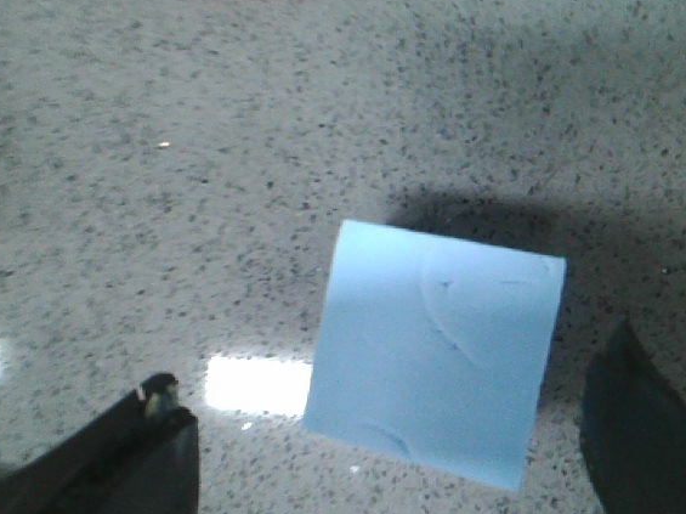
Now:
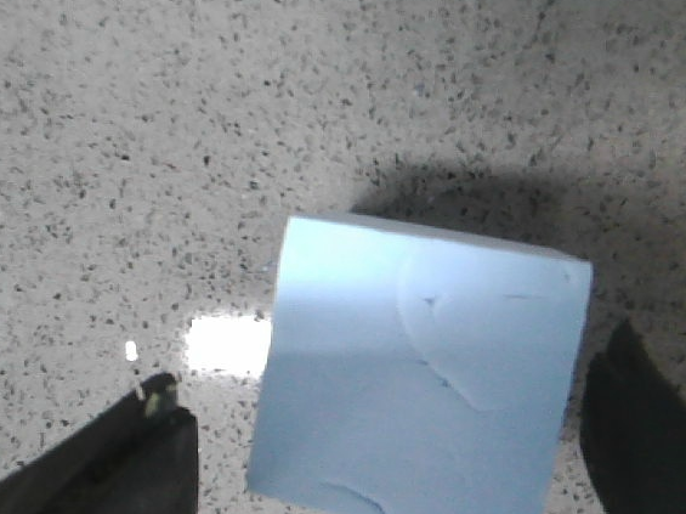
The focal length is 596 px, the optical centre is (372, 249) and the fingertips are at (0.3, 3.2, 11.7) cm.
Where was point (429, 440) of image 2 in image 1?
[441, 391]
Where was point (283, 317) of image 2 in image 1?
[335, 295]
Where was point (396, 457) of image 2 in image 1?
[416, 404]
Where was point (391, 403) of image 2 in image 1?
[413, 362]
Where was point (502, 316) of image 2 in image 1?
[498, 296]
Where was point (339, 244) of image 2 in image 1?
[380, 240]
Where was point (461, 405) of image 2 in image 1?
[466, 363]
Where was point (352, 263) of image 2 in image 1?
[389, 254]
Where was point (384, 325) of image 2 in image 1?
[410, 302]
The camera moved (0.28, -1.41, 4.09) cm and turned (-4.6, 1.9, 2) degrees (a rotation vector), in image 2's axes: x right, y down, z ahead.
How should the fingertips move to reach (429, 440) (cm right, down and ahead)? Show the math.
Same point in image 1: (441, 391)
Lens distortion: small
With the camera's turn undone = (441, 391) rotated by (4.6, -1.9, -2) degrees = (424, 339)
Parallax in y = 339 - 440 = -101 px
Pixels from centre = 339 - 249 = 90 px
Depth = (focal length * move down - pixels from centre * move ahead) / parallax = (596 * (-1.41) - 90 * 4.09) / (-101) = (-840.36 - 368.1) / (-101) = -1208.46 / (-101) = 12.0 cm
Right of the camera = (x - centre x) * depth / focal length = (429 - 372) * 12.0 / 596 = 1.1 cm
Down from the camera = (y - centre y) * depth / focal length = (440 - 249) * 12.0 / 596 = 3.8 cm
From the fingertips = (right, down, depth) - fingertips = (1.1, 3.8, 12.0) - (0.3, 3.2, 11.7) = (0.8, 0.6, 0.3) cm
Between the fingers? yes
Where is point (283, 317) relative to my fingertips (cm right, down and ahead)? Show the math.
Same point in image 1: (335, 295)
Lens distortion: small
With the camera's turn undone = (335, 295) rotated by (4.6, -1.9, -2) degrees = (316, 249)
Parallax in y = 249 - 317 = -68 px
Pixels from centre = 249 - 249 = 0 px
Depth = (focal length * move down - pixels from centre * move ahead) / parallax = (596 * (-1.41) - 0 * 4.09) / (-68) = (-840.36 - 0) / (-68) = -840.36 / (-68) = 12.4 cm
Right of the camera = (x - centre x) * depth / focal length = (283 - 372) * 12.4 / 596 = -1.9 cm
Down from the camera = (y - centre y) * depth / focal length = (317 - 249) * 12.4 / 596 = 1.4 cm
From the fingertips = (right, down, depth) - fingertips = (-1.9, 1.4, 12.4) - (0.3, 3.2, 11.7) = (-2.2, -1.8, 0.7) cm
Between the fingers? maybe
